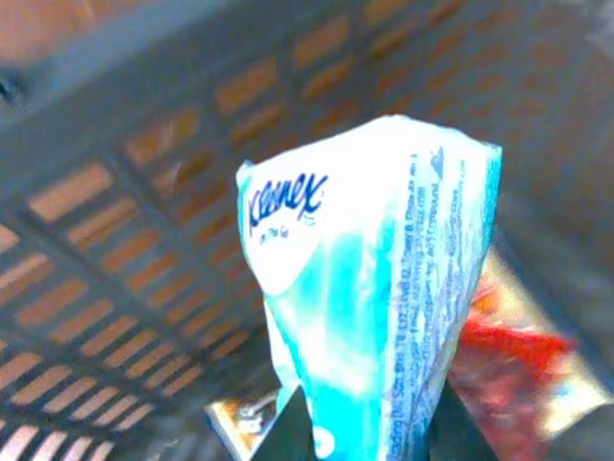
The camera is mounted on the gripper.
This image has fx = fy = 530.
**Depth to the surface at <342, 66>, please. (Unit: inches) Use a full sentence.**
The camera sees the surface at <342, 66> at a depth of 9.0 inches.

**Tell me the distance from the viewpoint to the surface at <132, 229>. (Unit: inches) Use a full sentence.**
The scene depth at the surface at <132, 229> is 8.8 inches.

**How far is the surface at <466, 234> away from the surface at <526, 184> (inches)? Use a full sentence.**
The distance from the surface at <466, 234> to the surface at <526, 184> is 12.7 inches.

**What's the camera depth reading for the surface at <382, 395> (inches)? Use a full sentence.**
The surface at <382, 395> lies at roughly 2.7 inches from the camera.

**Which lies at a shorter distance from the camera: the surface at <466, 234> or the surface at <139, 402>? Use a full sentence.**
In the depth comparison of the surface at <466, 234> and the surface at <139, 402>, the closer one is the surface at <466, 234>.

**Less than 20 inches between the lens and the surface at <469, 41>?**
yes

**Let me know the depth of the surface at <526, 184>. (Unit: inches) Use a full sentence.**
The distance between the lens and the surface at <526, 184> is 14.3 inches.

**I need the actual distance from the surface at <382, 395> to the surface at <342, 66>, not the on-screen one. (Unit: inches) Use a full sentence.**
A string stretched from the surface at <382, 395> to the surface at <342, 66> would measure 7.3 inches.

